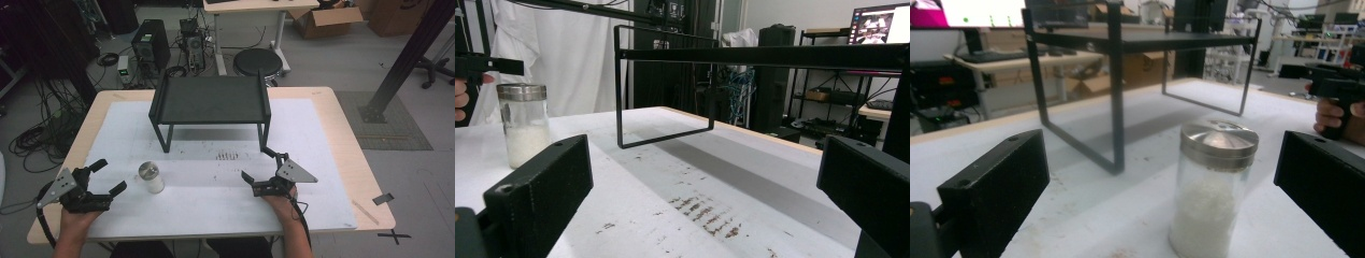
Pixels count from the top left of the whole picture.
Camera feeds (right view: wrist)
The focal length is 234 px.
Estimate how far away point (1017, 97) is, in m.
1.693
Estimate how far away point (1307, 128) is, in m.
0.427
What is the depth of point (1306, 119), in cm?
46.5
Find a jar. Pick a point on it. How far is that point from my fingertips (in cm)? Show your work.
Where the fingertips would meet: at (1157, 145), depth ≈ 11.4 cm
Jar: at (1212, 188), depth ≈ 14.4 cm
Forward = object depth - fingertip depth = 14.4 - 11.4 = 3.0 cm
Right of the fingertips ≈ 3.6 cm
Down from the fingertips ≈ 2.9 cm
Distance = √(forward² + right² + down²) = √(3.0² + 3.6² + 2.9²) = 5.5 cm
